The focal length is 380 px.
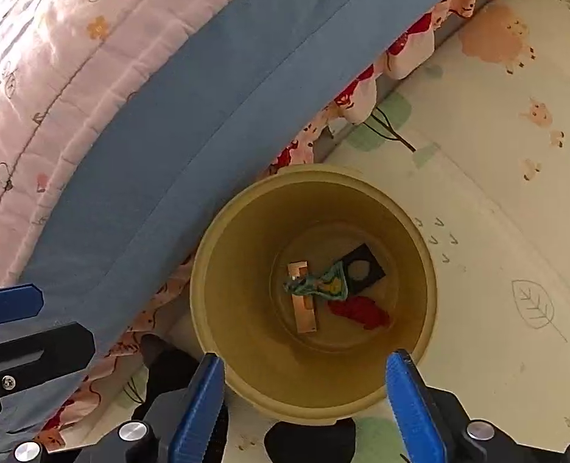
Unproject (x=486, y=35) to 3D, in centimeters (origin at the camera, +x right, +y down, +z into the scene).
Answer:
(41.0, -42.0, 62.0)

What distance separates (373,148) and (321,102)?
255mm

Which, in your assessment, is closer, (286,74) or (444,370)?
(286,74)

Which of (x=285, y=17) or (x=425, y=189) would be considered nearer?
(x=285, y=17)

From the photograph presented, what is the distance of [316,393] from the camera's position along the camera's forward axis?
443 millimetres

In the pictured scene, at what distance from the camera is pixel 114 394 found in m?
0.76

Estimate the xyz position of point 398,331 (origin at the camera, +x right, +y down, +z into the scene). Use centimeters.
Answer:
(17.8, 15.4, 55.1)

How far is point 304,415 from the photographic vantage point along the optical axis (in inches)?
15.33

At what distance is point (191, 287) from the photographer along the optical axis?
43.4 centimetres

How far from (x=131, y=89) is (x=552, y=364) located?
0.76 meters

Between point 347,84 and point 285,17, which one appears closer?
point 285,17

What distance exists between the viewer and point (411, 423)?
87 mm

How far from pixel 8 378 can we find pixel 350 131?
668 mm

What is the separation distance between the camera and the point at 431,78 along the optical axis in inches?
25.39

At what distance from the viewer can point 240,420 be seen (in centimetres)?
68.2

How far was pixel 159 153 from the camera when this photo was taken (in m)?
0.32

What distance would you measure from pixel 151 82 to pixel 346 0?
20.6cm

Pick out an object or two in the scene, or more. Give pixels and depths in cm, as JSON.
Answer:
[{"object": "black card", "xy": [366, 270], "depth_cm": 63.8}, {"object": "play mat", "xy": [548, 247], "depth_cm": 55.8}, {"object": "green-and-yellow wrapper", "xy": [326, 284], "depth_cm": 63.4}, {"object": "red wrapper", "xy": [361, 315], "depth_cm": 62.5}, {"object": "yellow bin", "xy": [238, 247], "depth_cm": 50.8}, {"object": "bed", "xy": [281, 40], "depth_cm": 31.0}]
